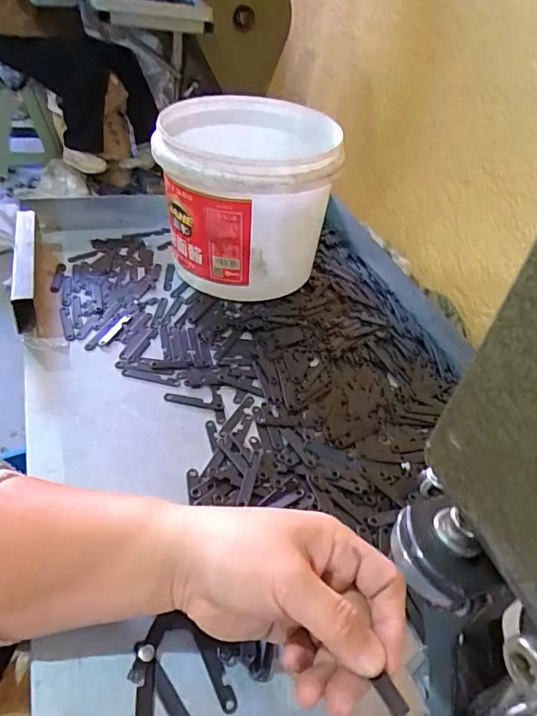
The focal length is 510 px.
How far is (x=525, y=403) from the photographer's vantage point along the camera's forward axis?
85mm

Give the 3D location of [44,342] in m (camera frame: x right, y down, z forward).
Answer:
(-0.203, -0.014, 0.464)

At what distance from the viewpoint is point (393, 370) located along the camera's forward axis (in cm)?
50.2

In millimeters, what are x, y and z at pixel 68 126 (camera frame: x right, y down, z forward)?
(-846, -978, 2168)

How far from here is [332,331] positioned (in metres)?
0.522

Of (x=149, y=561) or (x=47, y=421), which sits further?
(x=47, y=421)

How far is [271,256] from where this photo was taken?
0.534m

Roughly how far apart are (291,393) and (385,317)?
6.26 inches

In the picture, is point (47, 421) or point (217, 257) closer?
point (47, 421)

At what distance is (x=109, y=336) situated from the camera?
0.483m

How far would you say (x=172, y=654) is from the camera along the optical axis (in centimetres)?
28.9

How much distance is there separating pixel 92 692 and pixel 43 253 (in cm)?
44.8

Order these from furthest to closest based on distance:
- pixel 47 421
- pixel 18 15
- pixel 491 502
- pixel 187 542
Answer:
pixel 18 15, pixel 47 421, pixel 187 542, pixel 491 502

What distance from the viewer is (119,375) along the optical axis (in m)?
0.448

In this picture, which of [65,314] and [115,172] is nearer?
[65,314]

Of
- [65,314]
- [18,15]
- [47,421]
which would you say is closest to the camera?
[47,421]

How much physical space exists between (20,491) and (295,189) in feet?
1.080

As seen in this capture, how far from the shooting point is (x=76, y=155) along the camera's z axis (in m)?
2.228

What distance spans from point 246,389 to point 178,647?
21.6 cm

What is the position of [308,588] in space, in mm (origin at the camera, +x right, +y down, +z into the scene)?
(18, 103, 229)

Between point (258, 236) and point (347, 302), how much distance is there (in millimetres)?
131

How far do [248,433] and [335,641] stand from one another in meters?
0.206

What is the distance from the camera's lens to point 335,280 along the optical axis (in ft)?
1.992
